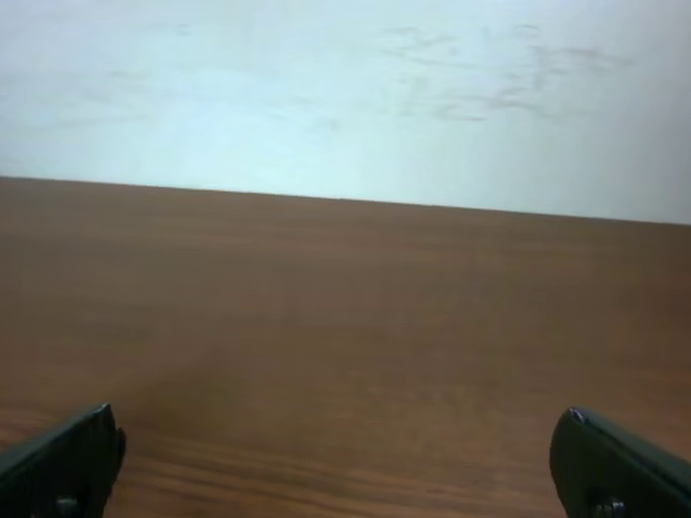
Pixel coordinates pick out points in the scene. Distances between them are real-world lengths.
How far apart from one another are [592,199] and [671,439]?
1.158ft

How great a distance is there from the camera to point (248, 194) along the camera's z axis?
62.4 cm

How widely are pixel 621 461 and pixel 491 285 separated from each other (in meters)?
0.400

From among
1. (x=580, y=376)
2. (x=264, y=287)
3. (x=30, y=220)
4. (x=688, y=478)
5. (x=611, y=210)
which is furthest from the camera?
(x=611, y=210)

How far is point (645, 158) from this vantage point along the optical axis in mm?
560

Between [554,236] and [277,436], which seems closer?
[277,436]

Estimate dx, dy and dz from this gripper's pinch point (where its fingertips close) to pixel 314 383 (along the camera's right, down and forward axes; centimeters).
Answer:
(-2.0, 5.6, 24.7)

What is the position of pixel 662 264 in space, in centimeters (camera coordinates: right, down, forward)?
(34.4, 0.5, 51.0)

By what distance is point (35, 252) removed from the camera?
485 millimetres

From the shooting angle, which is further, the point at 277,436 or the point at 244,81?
the point at 244,81

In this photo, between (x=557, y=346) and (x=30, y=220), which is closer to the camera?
(x=557, y=346)

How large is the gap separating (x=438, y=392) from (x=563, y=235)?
0.316 metres

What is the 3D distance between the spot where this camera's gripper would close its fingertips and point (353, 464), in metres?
0.213

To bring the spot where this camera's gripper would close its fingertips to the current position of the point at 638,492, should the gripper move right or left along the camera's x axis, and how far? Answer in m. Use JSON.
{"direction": "right", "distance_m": 0.046}

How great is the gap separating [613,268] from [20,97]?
74.7cm

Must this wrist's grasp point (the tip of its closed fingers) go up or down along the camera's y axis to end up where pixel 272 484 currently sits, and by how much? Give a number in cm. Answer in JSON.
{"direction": "down", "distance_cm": 9.8}

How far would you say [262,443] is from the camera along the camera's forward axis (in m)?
0.297

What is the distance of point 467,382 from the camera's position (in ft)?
1.146

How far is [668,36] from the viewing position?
19.42 inches

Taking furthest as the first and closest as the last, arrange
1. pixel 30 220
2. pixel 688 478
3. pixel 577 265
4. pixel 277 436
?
pixel 30 220 > pixel 577 265 > pixel 277 436 > pixel 688 478

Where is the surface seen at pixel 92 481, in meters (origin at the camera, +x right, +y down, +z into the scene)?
(-0.046, 0.041, 0.084)

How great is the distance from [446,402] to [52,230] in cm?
47.1

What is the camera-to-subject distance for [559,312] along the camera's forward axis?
0.426 meters

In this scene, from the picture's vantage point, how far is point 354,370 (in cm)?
35.5

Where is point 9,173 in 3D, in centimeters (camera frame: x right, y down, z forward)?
(-48.0, -12.3, 65.2)

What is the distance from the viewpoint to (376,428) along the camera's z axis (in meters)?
0.310

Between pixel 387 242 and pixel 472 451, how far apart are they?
273mm
